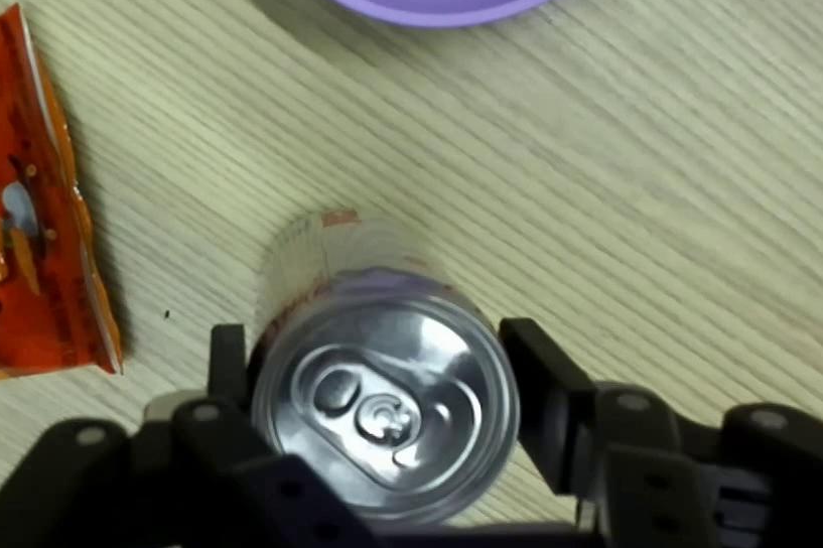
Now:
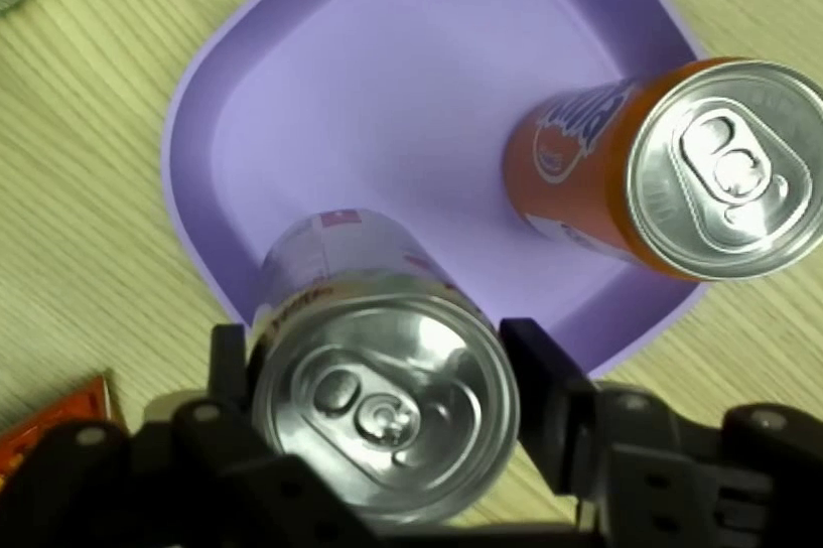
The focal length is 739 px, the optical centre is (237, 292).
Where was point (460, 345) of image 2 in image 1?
moved
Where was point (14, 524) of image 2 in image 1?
on the gripper
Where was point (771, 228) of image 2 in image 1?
out of view
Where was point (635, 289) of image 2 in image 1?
out of view
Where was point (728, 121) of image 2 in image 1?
out of view
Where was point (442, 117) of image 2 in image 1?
out of view
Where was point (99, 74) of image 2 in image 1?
out of view
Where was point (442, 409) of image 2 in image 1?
moved
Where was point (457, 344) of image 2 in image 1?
moved
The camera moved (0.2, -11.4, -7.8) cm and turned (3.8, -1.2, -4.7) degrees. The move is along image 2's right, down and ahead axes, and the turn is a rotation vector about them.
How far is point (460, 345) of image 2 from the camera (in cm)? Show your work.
Same point in image 1: it moved, so can't triangulate
Depth by eye ≈ 14.9 cm
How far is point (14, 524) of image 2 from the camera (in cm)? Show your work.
Same point in image 1: it moves with the camera, so can't triangulate
Depth by eye ≈ 9.7 cm
